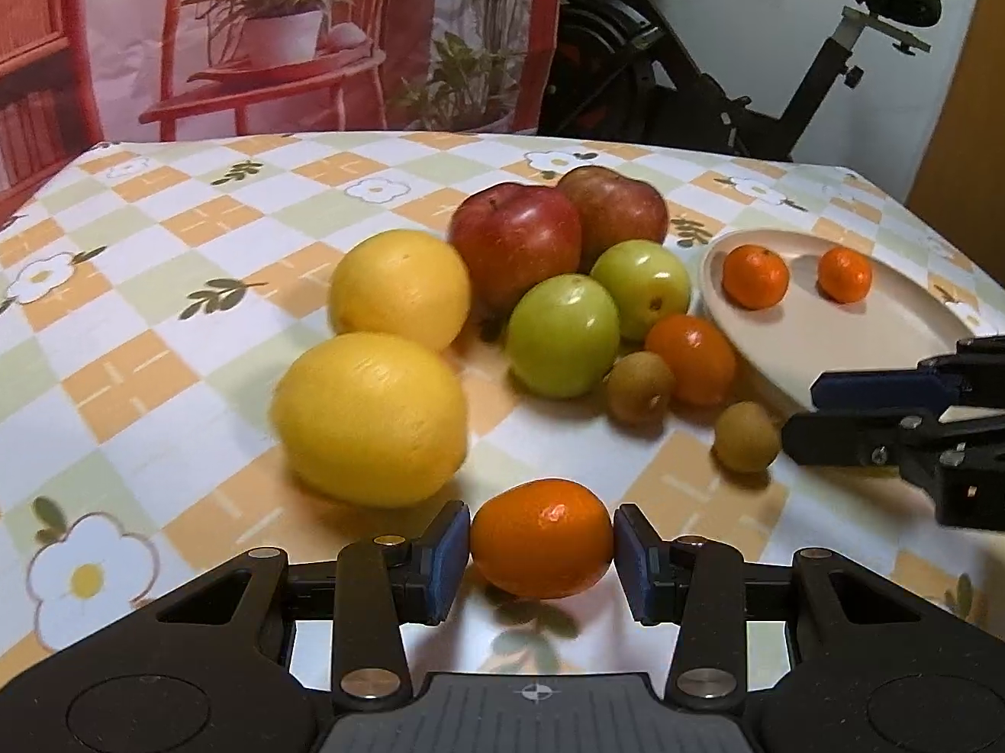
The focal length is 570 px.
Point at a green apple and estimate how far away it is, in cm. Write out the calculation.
Location: (564, 338)
Endpoints: (562, 275), (562, 398)
Span in pixels = 398 − 275 = 123 px
True span ≈ 4.8 cm
Distance = focal length × true span / span in pixels = 570 × 4.8 / 123 = 22.2 cm
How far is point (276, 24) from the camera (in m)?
0.68
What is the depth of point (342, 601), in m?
0.08
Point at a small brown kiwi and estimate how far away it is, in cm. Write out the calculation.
Location: (640, 383)
Endpoints: (626, 423), (650, 352)
Span in pixels = √((650 − 626)² + (423 − 352)²) = 75 px
True span ≈ 2.9 cm
Distance = focal length × true span / span in pixels = 570 × 2.9 / 75 = 22.0 cm
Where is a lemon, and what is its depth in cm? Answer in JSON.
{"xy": [368, 410], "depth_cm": 15.7}
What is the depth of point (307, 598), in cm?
8.9
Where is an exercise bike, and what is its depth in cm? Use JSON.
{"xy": [602, 94], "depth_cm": 130.1}
